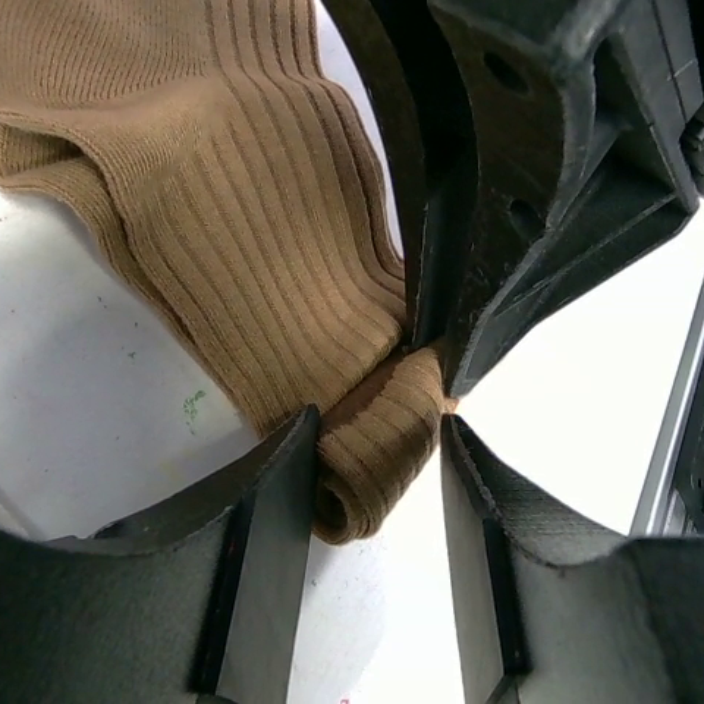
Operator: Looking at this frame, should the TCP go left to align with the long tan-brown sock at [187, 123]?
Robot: Yes.
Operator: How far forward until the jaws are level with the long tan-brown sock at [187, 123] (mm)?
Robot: Around 41 mm.
